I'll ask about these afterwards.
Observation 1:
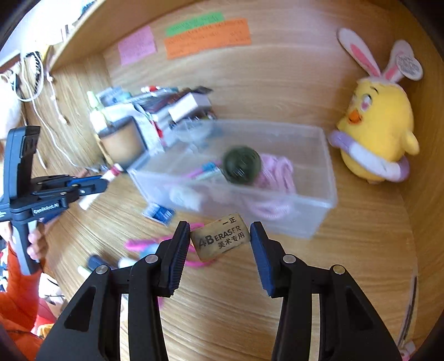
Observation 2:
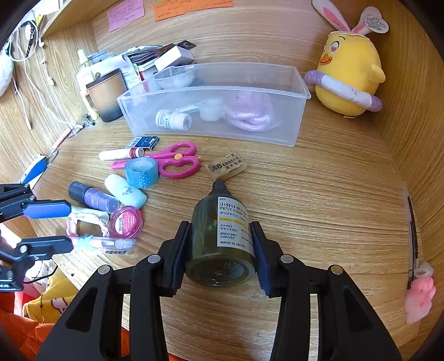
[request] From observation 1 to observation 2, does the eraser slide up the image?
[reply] yes
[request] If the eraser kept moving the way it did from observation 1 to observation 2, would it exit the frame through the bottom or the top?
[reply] the top
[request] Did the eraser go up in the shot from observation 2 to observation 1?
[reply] no
